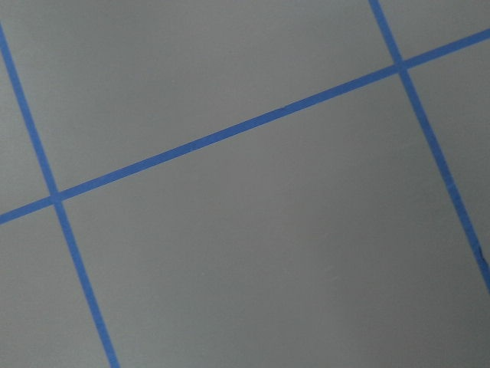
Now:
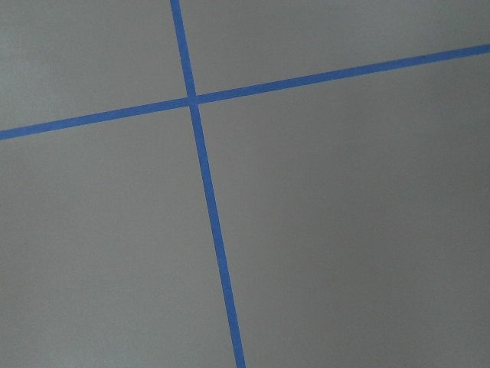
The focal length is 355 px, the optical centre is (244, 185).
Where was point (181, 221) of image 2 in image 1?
[65, 322]
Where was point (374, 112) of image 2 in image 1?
[241, 176]
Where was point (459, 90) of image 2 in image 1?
[329, 137]
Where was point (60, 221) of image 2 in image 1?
out of view
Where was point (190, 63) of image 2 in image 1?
[48, 160]
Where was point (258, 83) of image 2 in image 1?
[118, 168]
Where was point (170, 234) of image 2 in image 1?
[57, 336]
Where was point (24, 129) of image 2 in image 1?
out of view
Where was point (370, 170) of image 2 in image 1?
[247, 238]
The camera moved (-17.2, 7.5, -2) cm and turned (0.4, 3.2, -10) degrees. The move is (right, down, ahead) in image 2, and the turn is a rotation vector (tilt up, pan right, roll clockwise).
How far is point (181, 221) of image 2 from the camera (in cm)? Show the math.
Match in image 1: (65, 322)
Lens distortion: small
Corrected for the turn = (65, 322) rotated by (-0.4, -3.2, 10) degrees = (17, 293)
Parallax in x = 17 − 181 = -164 px
Pixels from centre = 17 − 244 = -227 px
Depth = (focal length × move right − pixels from centre × move ahead) / parallax = (355 × (-17.2) − (-227) × (-2)) / (-164) = (-6106 − 454) / (-164) = -6560 / (-164) = 40.0 cm
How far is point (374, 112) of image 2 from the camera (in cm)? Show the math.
Match in image 1: (241, 176)
Lens distortion: small
Corrected for the turn = (241, 176) rotated by (-0.4, -3.2, 10) degrees = (223, 176)
Parallax in x = 223 − 374 = -151 px
Pixels from centre = 223 − 244 = -21 px
Depth = (focal length × move right − pixels from centre × move ahead) / parallax = (355 × (-17.2) − (-21) × (-2)) / (-151) = (-6106 − 42) / (-151) = -6148 / (-151) = 40.7 cm
